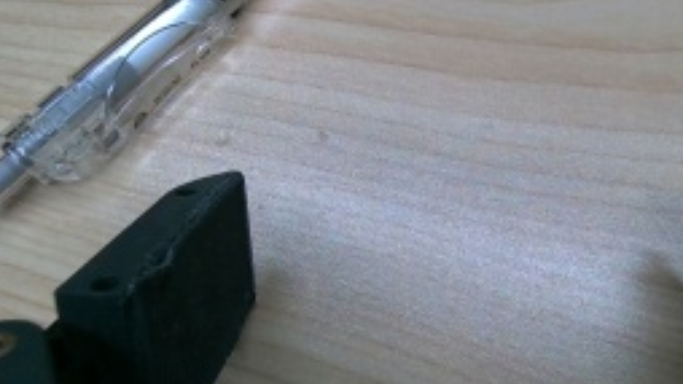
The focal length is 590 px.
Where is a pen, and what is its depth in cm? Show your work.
Pixel: (57, 143)
Edges: (152, 9), (197, 62)
Apparent span = sqrt((197 - 152)**2 + (62 - 9)**2) = 70 px
Actual span ~ 1.4 cm
Distance from the camera = focal length * actual span / apparent span = 590 * 1.4 / 70 = 11.8 cm
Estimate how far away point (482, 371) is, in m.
0.096
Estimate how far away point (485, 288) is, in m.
0.103
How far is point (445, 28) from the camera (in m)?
0.131
